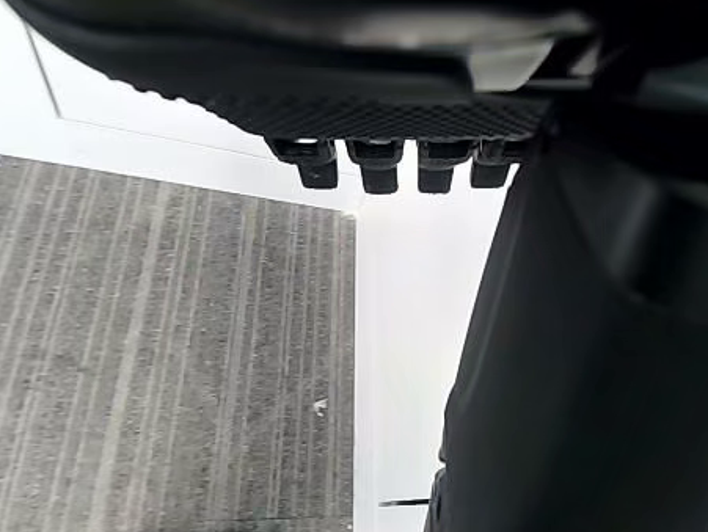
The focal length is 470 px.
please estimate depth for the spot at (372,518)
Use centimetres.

It's about 50 centimetres away.

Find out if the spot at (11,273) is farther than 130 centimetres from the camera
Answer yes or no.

No.

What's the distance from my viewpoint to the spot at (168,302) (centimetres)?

About 63 centimetres.

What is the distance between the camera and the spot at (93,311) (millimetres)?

It's 600 millimetres away.

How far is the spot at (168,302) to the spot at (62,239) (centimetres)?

About 15 centimetres.

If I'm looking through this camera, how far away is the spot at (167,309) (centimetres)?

62 centimetres.

